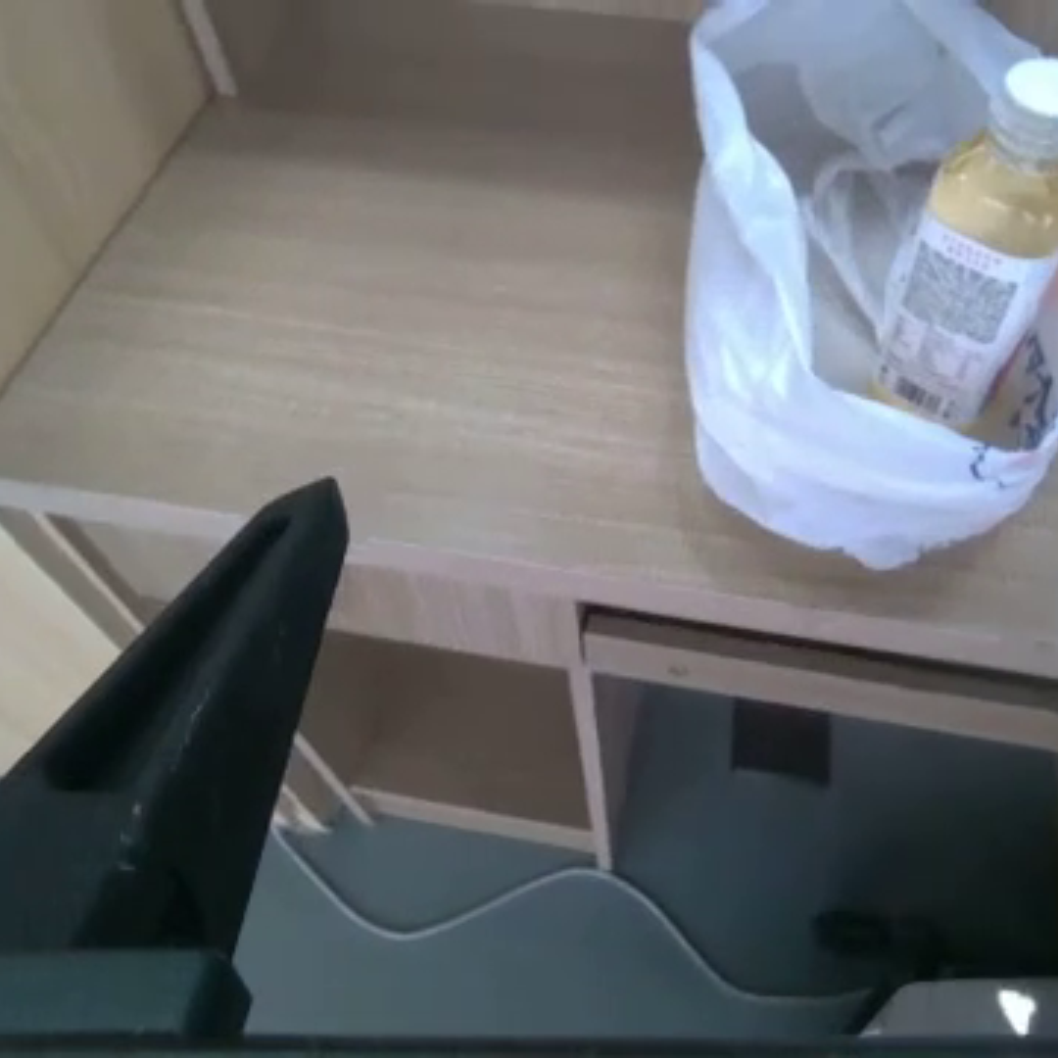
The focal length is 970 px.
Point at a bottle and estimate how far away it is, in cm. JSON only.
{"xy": [1015, 186], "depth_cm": 37.6}
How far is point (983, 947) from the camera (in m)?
0.992
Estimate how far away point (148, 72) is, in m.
0.572
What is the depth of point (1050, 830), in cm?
105.8
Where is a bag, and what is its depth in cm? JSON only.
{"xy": [839, 83], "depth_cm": 56.3}
